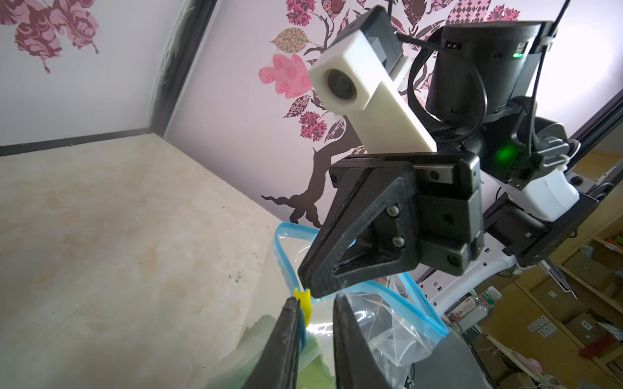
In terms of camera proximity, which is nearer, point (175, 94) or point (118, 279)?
point (118, 279)

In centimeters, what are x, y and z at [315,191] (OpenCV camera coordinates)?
(0.2, 1.8, 71.5)

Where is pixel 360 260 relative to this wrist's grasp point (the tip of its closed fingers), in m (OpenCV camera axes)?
(0.030, -0.006, 0.046)

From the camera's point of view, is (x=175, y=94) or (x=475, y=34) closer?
(x=475, y=34)

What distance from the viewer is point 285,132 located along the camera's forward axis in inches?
26.21

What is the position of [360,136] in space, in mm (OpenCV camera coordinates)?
(35, -35, 165)

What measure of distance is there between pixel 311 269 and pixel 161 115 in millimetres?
757

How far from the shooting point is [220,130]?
680 millimetres

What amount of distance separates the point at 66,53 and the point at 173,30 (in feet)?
0.817

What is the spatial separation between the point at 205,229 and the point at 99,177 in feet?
0.689

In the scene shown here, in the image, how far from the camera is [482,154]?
0.201 m

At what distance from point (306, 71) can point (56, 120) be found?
21.70 inches

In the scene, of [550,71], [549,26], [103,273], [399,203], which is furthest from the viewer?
[550,71]

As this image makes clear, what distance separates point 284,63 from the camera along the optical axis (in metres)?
0.609

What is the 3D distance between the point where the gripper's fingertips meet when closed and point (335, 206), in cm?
5.9

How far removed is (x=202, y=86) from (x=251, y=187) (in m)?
0.317

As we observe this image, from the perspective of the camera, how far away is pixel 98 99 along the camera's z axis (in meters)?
0.488

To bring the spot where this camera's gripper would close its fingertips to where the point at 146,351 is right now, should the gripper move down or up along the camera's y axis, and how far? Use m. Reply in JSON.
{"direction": "down", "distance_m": 0.143}

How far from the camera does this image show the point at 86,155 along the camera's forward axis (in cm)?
43.1

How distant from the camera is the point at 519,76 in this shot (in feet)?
0.523

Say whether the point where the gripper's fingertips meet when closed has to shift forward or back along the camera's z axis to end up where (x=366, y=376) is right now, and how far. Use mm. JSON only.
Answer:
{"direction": "back", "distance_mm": 38}

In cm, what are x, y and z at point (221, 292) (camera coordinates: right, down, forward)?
(-16.7, 17.9, 38.5)

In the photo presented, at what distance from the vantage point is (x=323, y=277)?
0.115 meters

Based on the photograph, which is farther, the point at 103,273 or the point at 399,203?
the point at 103,273

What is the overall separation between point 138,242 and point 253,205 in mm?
313

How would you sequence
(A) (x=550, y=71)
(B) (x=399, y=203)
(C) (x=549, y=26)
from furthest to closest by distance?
(A) (x=550, y=71), (C) (x=549, y=26), (B) (x=399, y=203)

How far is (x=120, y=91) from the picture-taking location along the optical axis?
1.733 ft
